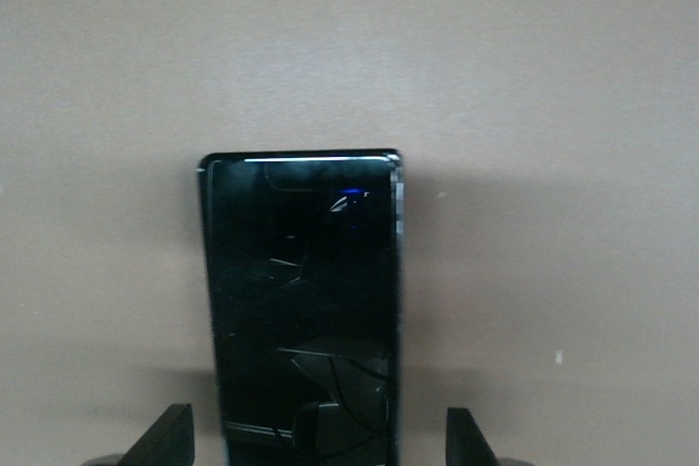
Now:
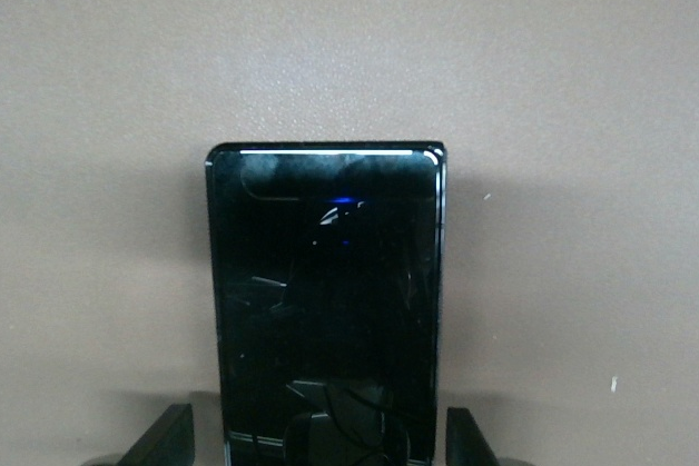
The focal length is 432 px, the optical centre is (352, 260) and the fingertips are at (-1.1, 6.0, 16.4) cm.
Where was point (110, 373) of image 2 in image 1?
[122, 351]
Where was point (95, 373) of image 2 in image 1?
[109, 351]
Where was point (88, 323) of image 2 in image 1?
[102, 308]
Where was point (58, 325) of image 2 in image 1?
[76, 310]
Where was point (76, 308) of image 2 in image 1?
[91, 295]
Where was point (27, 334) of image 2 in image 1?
[49, 318]
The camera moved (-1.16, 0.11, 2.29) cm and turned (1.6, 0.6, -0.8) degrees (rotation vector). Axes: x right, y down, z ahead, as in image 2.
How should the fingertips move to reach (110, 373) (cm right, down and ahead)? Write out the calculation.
Match in image 1: (122, 351)
Lens distortion: small
Corrected for the turn = (122, 351) rotated by (-1.6, -0.6, 0.8) degrees = (113, 361)
Shift in y = 361 - 373 = -12 px
Pixels from centre = 361 - 260 = 101 px
Depth = (focal length * move down - pixels from centre * move ahead) / shift = (432 * 0.11 - 101 * 2.29) / (-12) = (47.52 - 231.29) / (-12) = -183.77 / (-12) = 15.3 cm
Right of the camera = (x - centre x) * depth / focal length = (110 - 352) * 15.3 / 432 = -8.6 cm
Down from the camera = (y - centre y) * depth / focal length = (373 - 260) * 15.3 / 432 = 4.0 cm
From the fingertips = (right, down, depth) - fingertips = (-8.6, 4.0, 15.3) - (-1.1, 6.0, 16.4) = (-7.5, -2.0, -1.1) cm
Between the fingers? no
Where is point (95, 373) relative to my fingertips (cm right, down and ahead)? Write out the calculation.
Match in image 1: (109, 351)
Lens distortion: small
Corrected for the turn = (109, 351) rotated by (-1.6, -0.6, 0.8) degrees = (100, 361)
Shift in y = 361 - 373 = -12 px
Pixels from centre = 361 - 260 = 101 px
Depth = (focal length * move down - pixels from centre * move ahead) / shift = (432 * 0.11 - 101 * 2.29) / (-12) = (47.52 - 231.29) / (-12) = -183.77 / (-12) = 15.3 cm
Right of the camera = (x - centre x) * depth / focal length = (95 - 352) * 15.3 / 432 = -9.1 cm
Down from the camera = (y - centre y) * depth / focal length = (373 - 260) * 15.3 / 432 = 4.0 cm
From the fingertips = (right, down, depth) - fingertips = (-9.1, 4.0, 15.3) - (-1.1, 6.0, 16.4) = (-8.0, -2.0, -1.1) cm
Between the fingers? no
